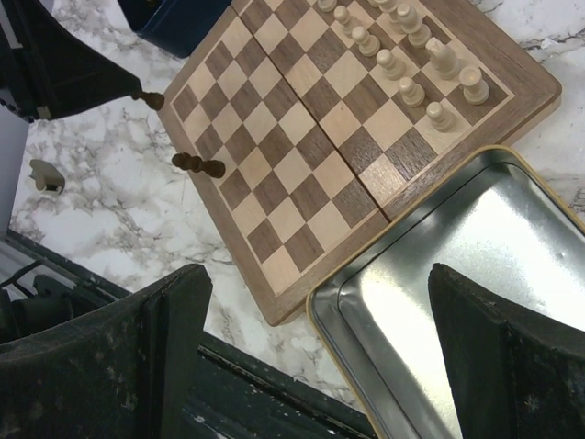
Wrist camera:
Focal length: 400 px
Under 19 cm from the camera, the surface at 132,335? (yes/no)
Yes.

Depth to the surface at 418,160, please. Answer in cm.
Approx. 28.7 cm.

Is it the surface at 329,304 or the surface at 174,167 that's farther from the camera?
The surface at 174,167.

